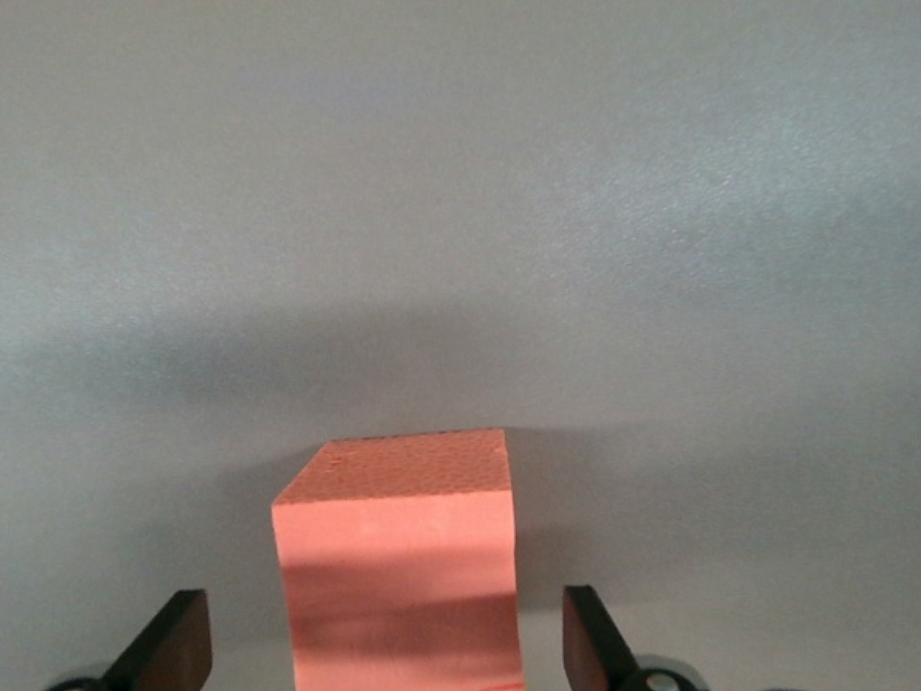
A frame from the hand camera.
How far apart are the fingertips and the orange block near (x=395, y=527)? Around 35 millimeters, I'd say.
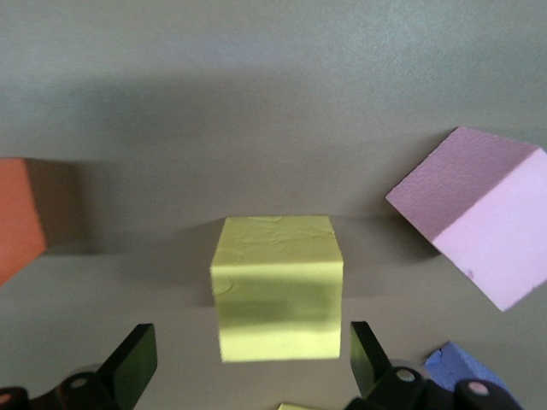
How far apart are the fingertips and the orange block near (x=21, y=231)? Around 153 millimeters, I'd say.
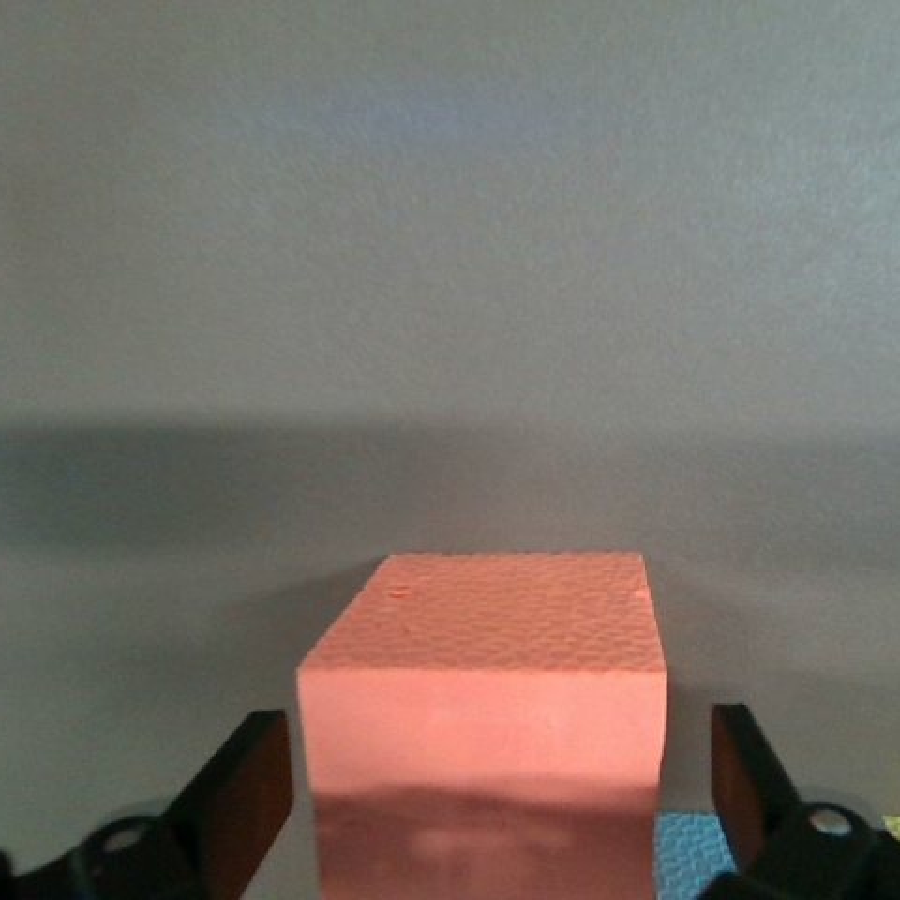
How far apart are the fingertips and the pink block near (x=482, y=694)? Around 57 millimeters, I'd say.
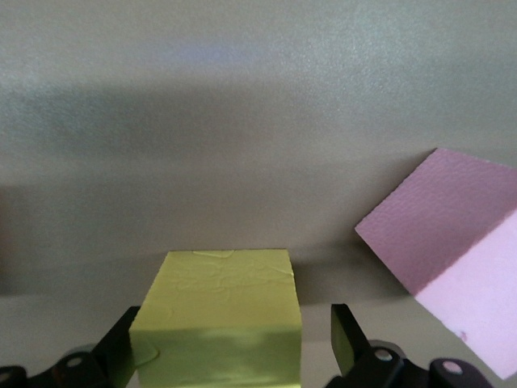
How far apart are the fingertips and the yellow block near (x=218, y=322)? Around 53 millimeters, I'd say.
